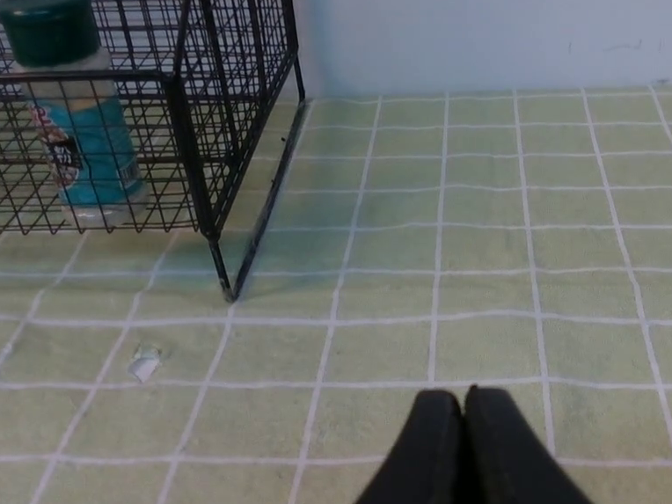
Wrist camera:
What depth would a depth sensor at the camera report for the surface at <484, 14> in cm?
60 centimetres
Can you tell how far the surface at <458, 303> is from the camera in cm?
41 centimetres
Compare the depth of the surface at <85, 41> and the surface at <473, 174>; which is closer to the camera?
The surface at <85, 41>
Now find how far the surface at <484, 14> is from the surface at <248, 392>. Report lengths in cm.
37 centimetres
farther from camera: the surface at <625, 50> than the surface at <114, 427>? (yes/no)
Yes
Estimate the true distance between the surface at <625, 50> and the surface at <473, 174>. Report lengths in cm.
19 centimetres
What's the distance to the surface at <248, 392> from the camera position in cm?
37 centimetres
